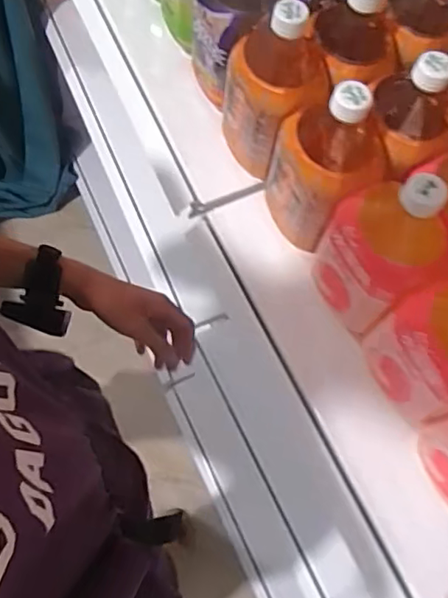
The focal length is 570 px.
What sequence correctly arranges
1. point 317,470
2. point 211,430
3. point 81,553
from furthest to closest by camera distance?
1. point 211,430
2. point 317,470
3. point 81,553

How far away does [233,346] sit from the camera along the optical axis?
3.346 ft

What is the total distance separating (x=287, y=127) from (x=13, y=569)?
0.41 metres

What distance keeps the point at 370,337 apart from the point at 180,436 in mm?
1019

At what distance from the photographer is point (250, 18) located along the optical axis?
0.54 m

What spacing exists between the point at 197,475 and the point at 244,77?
3.708 ft

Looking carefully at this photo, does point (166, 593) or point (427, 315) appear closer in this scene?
point (427, 315)

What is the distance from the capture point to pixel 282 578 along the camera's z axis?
1.30 metres

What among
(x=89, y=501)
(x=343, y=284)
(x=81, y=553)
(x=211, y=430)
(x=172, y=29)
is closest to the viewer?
(x=81, y=553)

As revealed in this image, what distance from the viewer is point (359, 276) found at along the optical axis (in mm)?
491

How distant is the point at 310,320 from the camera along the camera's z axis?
0.63 m

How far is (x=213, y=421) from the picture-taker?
1.44 m

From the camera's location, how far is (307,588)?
3.055 feet

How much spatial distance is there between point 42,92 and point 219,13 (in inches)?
43.03

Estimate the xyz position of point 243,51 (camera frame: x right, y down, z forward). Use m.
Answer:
(0.019, -0.241, 0.535)

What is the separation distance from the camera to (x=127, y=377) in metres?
1.53

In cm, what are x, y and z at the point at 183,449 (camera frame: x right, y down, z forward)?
(-10.5, 37.6, 146.6)

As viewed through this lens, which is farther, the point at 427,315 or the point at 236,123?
the point at 236,123

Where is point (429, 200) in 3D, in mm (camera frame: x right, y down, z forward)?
(151, -73, 417)

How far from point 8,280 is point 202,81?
0.31 m

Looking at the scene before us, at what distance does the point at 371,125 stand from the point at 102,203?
50.29 inches

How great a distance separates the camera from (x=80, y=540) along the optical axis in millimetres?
429
